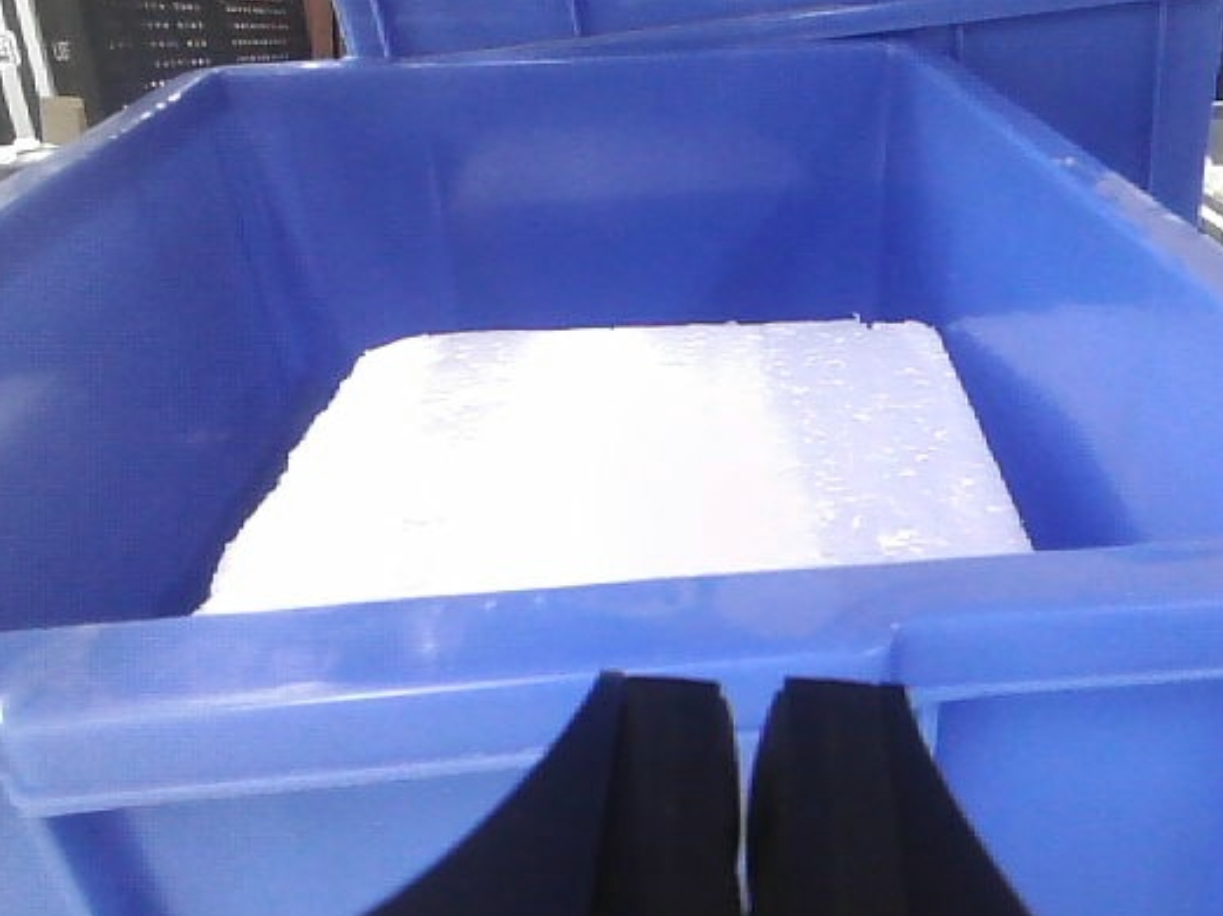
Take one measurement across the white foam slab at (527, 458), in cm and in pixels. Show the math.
Actual size ≈ 25.3 cm
Edges: (279, 478), (980, 424)
Size in the image = √((980 − 279)² + (478 − 424)²) = 703 px
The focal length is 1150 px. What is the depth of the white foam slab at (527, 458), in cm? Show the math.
Depth = focal length × actual size ÷ size in the image = 1150 × 25.3 ÷ 703 = 41.4 cm
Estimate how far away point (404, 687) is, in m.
0.168
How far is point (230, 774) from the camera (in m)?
0.174
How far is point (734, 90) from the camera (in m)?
0.574
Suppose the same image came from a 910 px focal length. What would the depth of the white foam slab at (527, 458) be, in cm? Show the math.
Depth = focal length × actual size ÷ size in the image = 910 × 25.3 ÷ 703 = 32.7 cm
